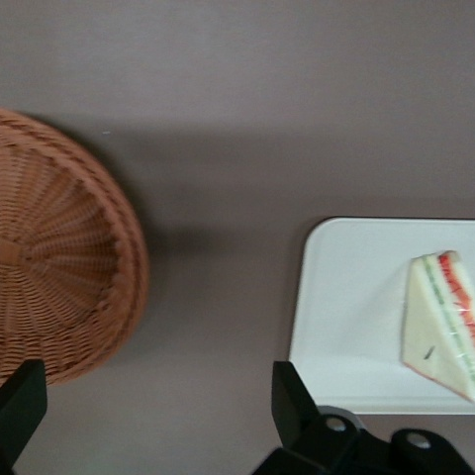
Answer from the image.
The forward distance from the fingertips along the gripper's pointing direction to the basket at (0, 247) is 24.1 centimeters.
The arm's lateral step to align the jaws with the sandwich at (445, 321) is 27.4 centimeters right.
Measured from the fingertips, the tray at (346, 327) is 35.5 centimeters away.
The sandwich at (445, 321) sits 39.0 centimeters from the camera.
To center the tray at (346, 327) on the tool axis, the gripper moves 19.9 centimeters right and 9.5 centimeters down.
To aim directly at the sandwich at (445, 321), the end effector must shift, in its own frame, down.
